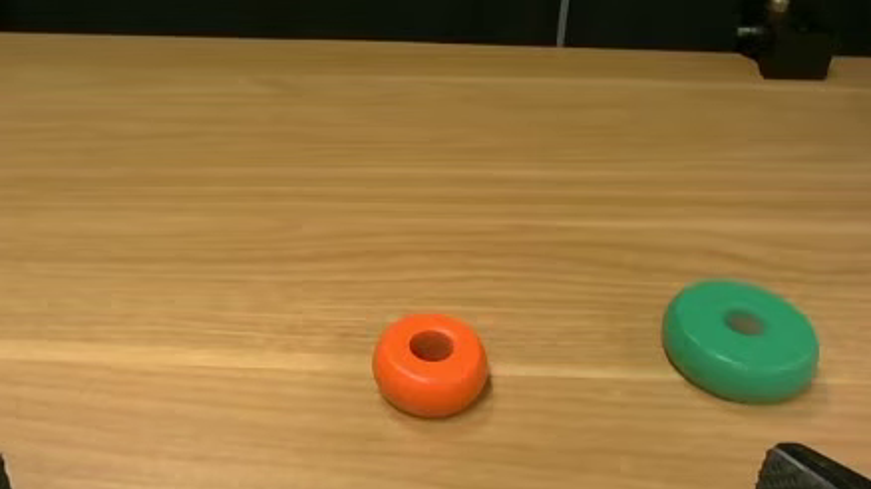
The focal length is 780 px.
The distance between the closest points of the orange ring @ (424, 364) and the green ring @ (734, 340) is 0.077m.
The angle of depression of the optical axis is 35°.
